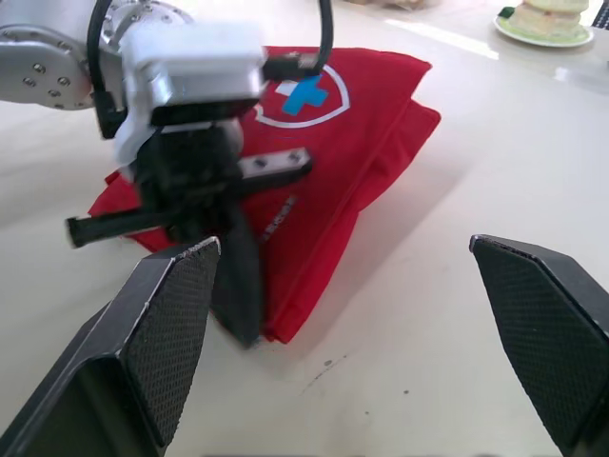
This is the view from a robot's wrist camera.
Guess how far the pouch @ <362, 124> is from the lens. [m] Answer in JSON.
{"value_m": 0.223}
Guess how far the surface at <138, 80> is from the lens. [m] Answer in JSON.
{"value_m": 0.143}
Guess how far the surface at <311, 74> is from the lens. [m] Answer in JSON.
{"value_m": 0.186}
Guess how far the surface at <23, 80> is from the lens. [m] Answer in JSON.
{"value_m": 0.201}
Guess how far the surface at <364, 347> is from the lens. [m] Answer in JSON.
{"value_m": 0.177}
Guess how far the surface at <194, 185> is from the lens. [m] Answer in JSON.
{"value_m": 0.172}
